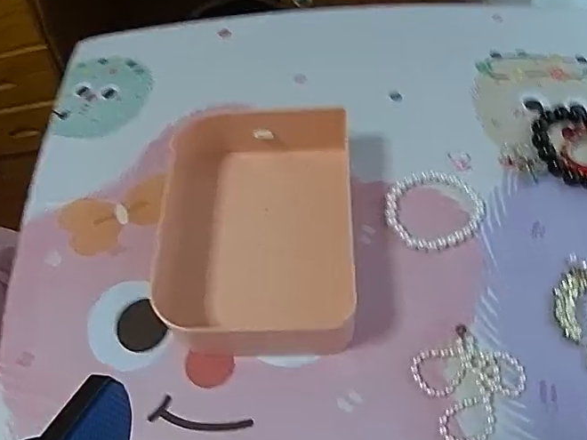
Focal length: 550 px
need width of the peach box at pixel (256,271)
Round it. Roughly 14cm.
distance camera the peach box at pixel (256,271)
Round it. Roughly 38cm.
